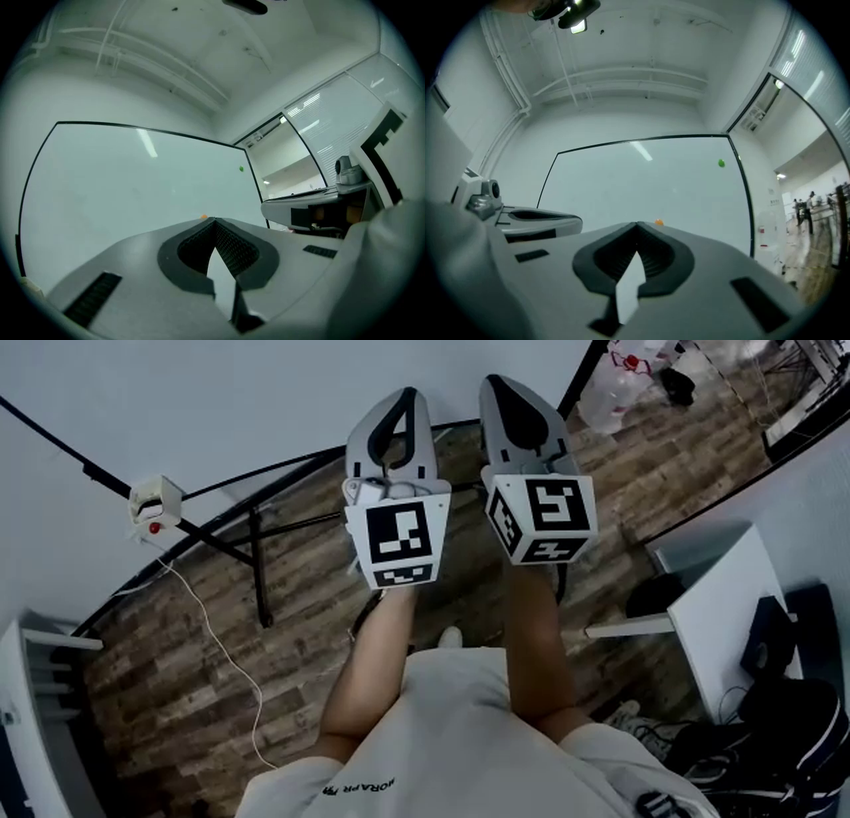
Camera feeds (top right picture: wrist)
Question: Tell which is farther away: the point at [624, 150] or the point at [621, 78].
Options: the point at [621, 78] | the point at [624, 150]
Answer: the point at [621, 78]

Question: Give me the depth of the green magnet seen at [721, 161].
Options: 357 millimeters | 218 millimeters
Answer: 357 millimeters

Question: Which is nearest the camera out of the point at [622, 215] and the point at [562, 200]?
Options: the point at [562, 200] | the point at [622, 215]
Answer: the point at [622, 215]

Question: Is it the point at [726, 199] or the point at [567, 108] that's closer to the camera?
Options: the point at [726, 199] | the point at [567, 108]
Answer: the point at [726, 199]

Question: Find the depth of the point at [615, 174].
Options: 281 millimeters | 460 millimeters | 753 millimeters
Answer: 460 millimeters

